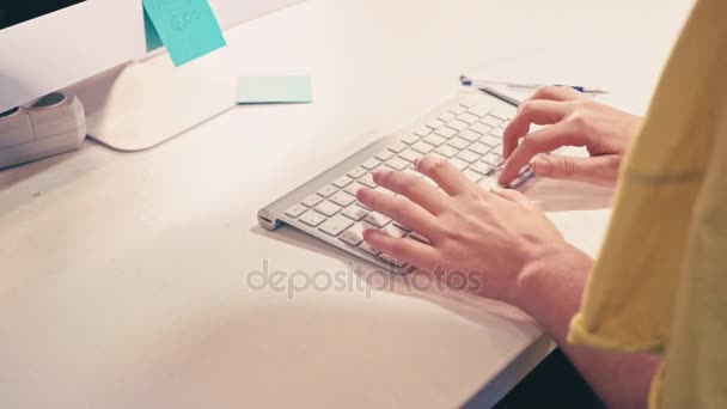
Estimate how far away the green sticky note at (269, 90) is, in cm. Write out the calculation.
Opposite edges: (236, 91), (312, 89)
True size across the line of sight ≈ 9.2 cm
Size in pixels = √((312 − 236)² + (91 − 89)²) = 76 px
Focal length ≈ 780 px
Depth = focal length × true size ÷ size in pixels = 780 × 9.2 ÷ 76 = 94.4 cm
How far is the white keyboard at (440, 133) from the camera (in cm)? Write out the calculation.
Opposite edges: (271, 230), (495, 99)
True size across the line of sight ≈ 25.2 cm
Size in pixels = √((495 − 271)² + (230 − 99)²) = 259 px
Depth = focal length × true size ÷ size in pixels = 780 × 25.2 ÷ 259 = 75.9 cm
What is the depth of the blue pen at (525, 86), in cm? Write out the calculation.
Opposite edges: (459, 81), (607, 91)
True size across the line of sight ≈ 17.7 cm
Size in pixels = √((607 − 459)² + (91 − 81)²) = 148 px
Depth = focal length × true size ÷ size in pixels = 780 × 17.7 ÷ 148 = 93.3 cm
